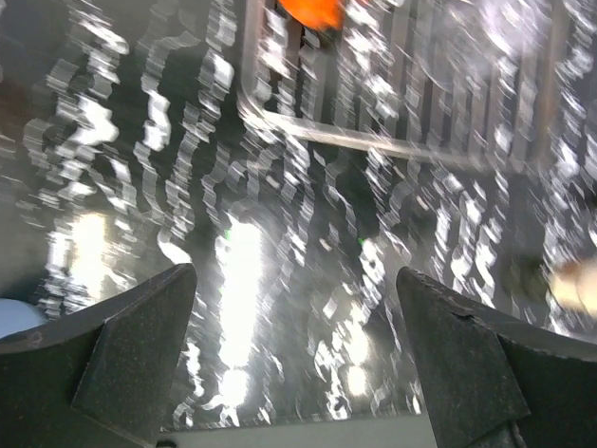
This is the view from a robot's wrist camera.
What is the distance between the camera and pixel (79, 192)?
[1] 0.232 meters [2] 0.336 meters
2
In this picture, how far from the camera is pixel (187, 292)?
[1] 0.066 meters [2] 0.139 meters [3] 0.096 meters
2
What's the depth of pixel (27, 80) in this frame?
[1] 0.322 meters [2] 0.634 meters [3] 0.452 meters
1
